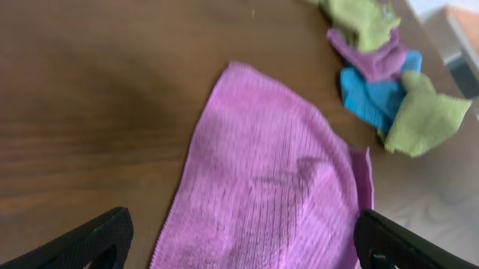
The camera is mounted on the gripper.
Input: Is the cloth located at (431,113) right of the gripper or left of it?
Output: Right
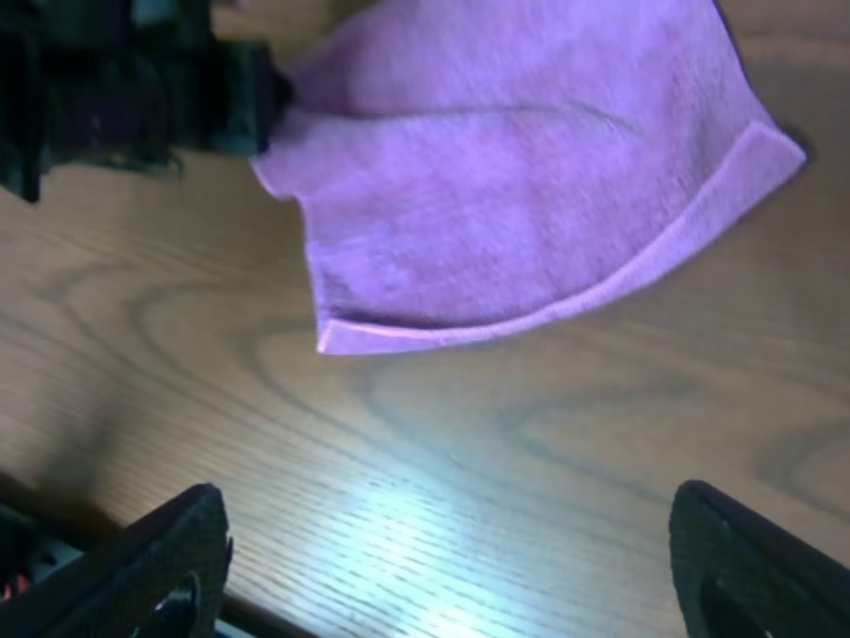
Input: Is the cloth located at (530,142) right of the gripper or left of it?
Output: Right
